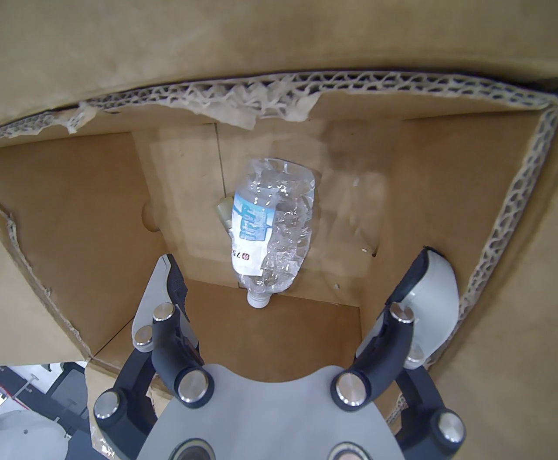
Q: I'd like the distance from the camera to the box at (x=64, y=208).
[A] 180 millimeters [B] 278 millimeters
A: [A] 180 millimeters
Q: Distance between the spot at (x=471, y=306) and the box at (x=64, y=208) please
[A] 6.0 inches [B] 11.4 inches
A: [B] 11.4 inches
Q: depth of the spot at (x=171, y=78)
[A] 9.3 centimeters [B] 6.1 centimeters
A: [B] 6.1 centimeters
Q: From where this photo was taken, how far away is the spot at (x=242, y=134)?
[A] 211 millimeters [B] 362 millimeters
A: [A] 211 millimeters
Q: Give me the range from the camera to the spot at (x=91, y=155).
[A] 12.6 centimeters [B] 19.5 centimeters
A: [B] 19.5 centimeters
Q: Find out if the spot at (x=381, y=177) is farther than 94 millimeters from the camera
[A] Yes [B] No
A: [A] Yes
